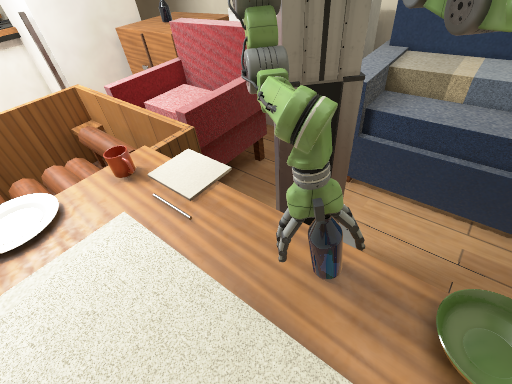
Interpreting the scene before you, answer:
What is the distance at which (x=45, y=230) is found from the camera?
83.6cm

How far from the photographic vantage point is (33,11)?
7.884ft

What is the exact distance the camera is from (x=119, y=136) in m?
1.950

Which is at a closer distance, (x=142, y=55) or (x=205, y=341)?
(x=205, y=341)

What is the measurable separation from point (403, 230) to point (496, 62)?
3.617 ft

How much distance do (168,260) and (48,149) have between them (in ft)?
6.026

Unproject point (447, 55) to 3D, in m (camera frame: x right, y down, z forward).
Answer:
(1.210, -0.863, 1.778)

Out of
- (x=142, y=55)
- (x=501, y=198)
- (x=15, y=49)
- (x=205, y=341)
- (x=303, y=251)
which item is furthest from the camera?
(x=15, y=49)

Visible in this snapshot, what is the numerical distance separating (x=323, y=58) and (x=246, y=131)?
47.18 inches

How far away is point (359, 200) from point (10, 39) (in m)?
3.681

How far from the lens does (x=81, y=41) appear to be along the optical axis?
2.746 m

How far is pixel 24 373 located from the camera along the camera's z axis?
533 mm

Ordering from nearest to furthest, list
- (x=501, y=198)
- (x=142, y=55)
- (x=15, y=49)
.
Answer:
(x=501, y=198)
(x=142, y=55)
(x=15, y=49)

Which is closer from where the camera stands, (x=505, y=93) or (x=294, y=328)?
(x=294, y=328)

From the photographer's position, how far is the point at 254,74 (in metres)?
0.604

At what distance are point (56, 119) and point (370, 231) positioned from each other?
220.3 cm

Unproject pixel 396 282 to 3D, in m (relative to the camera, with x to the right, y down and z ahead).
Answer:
(0.304, 0.196, 0.610)

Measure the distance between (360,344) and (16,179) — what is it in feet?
7.519

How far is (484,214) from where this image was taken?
153.9 centimetres

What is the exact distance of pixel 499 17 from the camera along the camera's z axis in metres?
0.457

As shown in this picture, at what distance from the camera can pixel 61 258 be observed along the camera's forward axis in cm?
73.4

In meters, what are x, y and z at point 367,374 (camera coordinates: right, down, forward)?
(0.194, 0.317, 0.489)

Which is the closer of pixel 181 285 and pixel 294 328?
pixel 294 328
